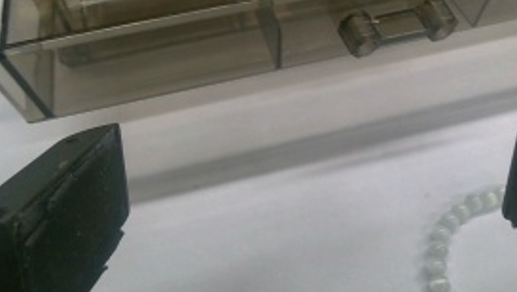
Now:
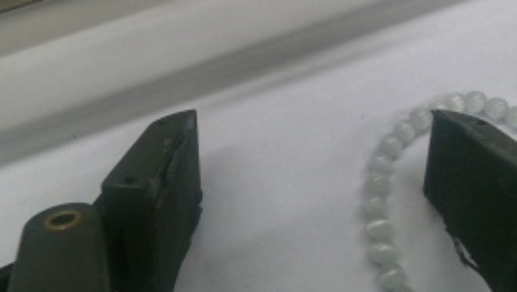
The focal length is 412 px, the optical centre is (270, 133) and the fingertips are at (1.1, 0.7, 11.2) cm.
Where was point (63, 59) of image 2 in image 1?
[189, 126]
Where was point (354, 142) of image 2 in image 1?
[418, 215]
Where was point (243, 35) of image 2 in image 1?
[331, 121]
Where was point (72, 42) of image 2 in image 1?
[197, 113]
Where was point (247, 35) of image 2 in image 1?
[334, 121]
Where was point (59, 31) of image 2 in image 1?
[187, 104]
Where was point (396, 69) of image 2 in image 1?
[455, 160]
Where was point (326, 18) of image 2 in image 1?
[398, 114]
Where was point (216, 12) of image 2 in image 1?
[311, 101]
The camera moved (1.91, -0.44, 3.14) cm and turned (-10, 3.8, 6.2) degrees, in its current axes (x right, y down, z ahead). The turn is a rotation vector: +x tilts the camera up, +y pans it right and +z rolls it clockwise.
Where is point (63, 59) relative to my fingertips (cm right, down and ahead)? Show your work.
Match in image 1: (189, 126)
Lens distortion: small
Corrected for the turn = (189, 126) rotated by (10, -3.8, -6.2) degrees = (154, 63)
Disparity in x = 154 − 63 = 91 px
Pixels from centre = 154 − 270 = -116 px
Depth = (focal length × move right − pixels from centre × move ahead) ÷ disparity = (412 × 1.91 − (-116) × 3.14) ÷ 91 = (786.92 − (-364.24)) ÷ 91 = 1151.16 ÷ 91 = 12.7 cm
Right of the camera = (x − centre x) × depth ÷ focal length = (63 − 270) × 12.7 ÷ 412 = -6.4 cm
Down from the camera = (y − centre y) × depth ÷ focal length = (59 − 133) × 12.7 ÷ 412 = -2.3 cm
Offset = (right, down, depth) − fingertips = (-6.4, -2.3, 12.7) − (1.1, 0.7, 11.2) = (-7.5, -3.0, 1.5) cm
If I closed now, would that point be between the fingertips? no
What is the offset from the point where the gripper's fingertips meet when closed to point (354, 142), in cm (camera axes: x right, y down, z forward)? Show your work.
Match in image 1: (418, 215)
Lens distortion: small
Corrected for the turn = (418, 215) rotated by (10, -3.8, -6.2) degrees = (390, 127)
Disparity in x = 390 − 354 = 36 px
Pixels from centre = 390 − 270 = 120 px
Depth = (focal length × move right − pixels from centre × move ahead) ÷ disparity = (412 × 1.91 − 120 × 3.14) ÷ 36 = (786.92 − 376.8) ÷ 36 = 410.12 ÷ 36 = 11.4 cm
Right of the camera = (x − centre x) × depth ÷ focal length = (354 − 270) × 11.4 ÷ 412 = 2.3 cm
Down from the camera = (y − centre y) × depth ÷ focal length = (142 − 133) × 11.4 ÷ 412 = 0.2 cm
Offset = (right, down, depth) − fingertips = (2.3, 0.2, 11.4) − (1.1, 0.7, 11.2) = (1.2, -0.5, 0.2) cm
If I closed now, would that point be between the fingertips? yes
